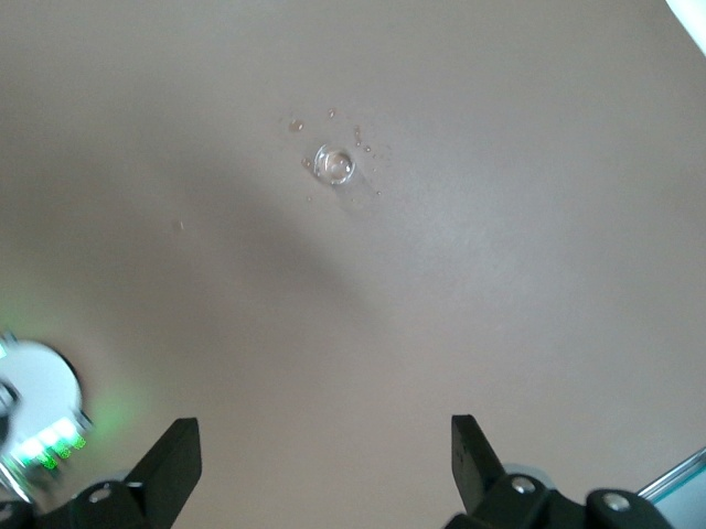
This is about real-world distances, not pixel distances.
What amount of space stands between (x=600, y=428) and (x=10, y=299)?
903mm

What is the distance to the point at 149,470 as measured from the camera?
0.377 feet

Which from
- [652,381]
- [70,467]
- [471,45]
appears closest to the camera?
[471,45]

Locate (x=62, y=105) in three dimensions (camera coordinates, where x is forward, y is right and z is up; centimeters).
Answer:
(60.0, -41.6, 22.9)

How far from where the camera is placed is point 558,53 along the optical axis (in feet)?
1.820

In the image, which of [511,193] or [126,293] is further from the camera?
[126,293]

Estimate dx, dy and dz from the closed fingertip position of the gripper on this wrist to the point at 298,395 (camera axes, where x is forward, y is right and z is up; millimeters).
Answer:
(474, -74, -133)

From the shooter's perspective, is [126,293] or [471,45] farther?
[126,293]

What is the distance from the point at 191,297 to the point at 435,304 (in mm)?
356

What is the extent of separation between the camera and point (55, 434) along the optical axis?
598 mm

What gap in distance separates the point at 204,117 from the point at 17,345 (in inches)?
17.89

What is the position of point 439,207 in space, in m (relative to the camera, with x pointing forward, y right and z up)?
(0.590, 0.116, 0.081)

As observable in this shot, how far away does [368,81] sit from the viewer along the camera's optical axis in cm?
57.2

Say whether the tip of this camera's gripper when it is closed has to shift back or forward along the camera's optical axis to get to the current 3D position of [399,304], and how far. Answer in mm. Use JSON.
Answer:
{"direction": "forward", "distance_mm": 447}

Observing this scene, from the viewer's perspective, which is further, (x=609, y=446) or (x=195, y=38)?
(x=609, y=446)

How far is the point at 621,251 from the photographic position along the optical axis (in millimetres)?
585

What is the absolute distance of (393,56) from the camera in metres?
0.566

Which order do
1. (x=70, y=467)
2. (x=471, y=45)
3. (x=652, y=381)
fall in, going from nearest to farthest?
1. (x=471, y=45)
2. (x=652, y=381)
3. (x=70, y=467)

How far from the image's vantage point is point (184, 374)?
2.112 ft

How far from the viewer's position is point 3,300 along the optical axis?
645 mm

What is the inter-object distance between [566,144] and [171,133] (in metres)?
0.543

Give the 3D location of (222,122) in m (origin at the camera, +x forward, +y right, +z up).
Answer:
(0.591, -0.185, 0.199)

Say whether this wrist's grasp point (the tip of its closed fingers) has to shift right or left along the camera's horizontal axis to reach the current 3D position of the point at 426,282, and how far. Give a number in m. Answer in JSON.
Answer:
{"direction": "right", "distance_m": 0.111}

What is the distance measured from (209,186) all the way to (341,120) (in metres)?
0.208

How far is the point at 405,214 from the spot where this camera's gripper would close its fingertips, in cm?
45.7

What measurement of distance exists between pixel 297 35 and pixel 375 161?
0.648 feet

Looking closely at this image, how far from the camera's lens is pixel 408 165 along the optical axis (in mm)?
585
